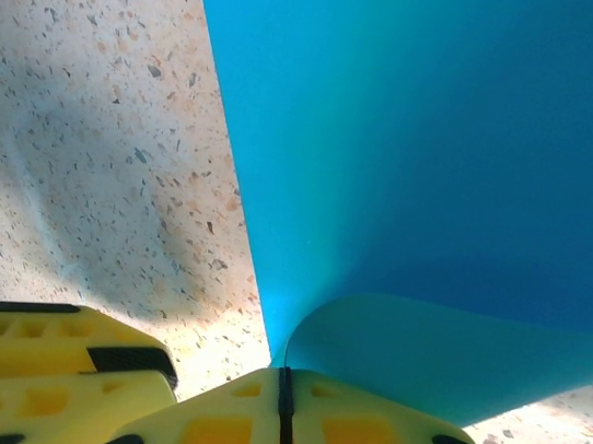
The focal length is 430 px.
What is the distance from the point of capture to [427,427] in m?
0.065

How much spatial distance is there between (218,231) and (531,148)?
0.078m

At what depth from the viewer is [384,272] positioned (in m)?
0.088

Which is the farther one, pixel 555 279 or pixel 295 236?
pixel 295 236

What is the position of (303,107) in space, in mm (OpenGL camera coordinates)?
(1, 22, -85)

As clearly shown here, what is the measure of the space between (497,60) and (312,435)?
0.200ft

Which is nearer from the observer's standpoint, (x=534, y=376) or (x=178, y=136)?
(x=534, y=376)

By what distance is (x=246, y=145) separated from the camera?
0.321 feet

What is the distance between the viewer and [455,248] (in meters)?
0.078

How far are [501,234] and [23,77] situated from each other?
0.149 meters

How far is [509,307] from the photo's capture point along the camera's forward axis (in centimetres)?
7.6

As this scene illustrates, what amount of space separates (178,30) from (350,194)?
0.054 meters

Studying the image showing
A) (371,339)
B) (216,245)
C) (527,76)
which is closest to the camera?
(527,76)

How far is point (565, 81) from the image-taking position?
0.197 ft

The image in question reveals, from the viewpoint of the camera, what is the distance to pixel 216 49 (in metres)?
0.092

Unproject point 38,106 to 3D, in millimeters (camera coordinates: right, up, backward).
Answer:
(-87, 39, -140)

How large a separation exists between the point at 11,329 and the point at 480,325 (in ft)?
0.402

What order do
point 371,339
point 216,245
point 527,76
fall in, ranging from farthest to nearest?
point 216,245 > point 371,339 > point 527,76

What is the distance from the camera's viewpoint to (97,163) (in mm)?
135

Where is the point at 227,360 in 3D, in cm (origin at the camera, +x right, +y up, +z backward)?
(-2.3, -4.7, -14.2)

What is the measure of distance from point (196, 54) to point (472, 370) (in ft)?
0.288

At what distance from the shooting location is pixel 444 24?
6.5cm
